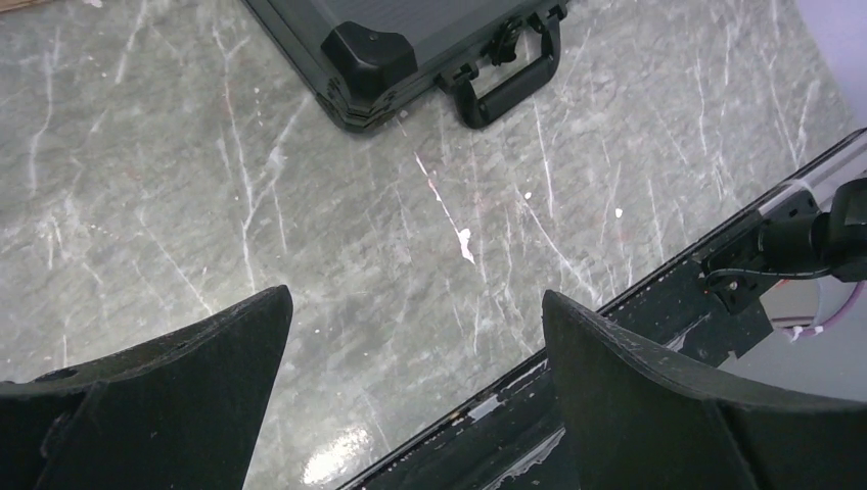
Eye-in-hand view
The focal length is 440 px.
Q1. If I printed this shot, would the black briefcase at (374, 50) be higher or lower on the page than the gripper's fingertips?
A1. Higher.

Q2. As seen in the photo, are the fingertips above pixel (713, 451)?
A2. Yes.

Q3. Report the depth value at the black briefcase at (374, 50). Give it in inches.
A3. Around 11.7in.

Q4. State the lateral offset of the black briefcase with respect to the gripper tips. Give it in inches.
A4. 1.4in to the left.

